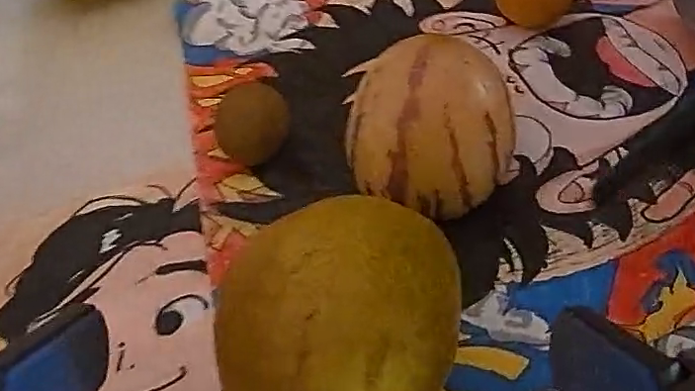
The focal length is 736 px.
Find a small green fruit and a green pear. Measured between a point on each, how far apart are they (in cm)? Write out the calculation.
Small green fruit: at (254, 122), depth ≈ 25.3 cm
Green pear: at (338, 344), depth ≈ 13.5 cm
Difference in the image plane ≈ 5.2 cm
Depth difference = 25.3 − 13.5 = 11.8 cm
Distance = √(difference in the image plane² + depth difference²) = √(5.2² + 11.8²) = 12.9 cm
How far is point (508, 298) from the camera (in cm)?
18.7
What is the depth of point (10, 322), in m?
0.224
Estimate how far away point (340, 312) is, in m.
0.138
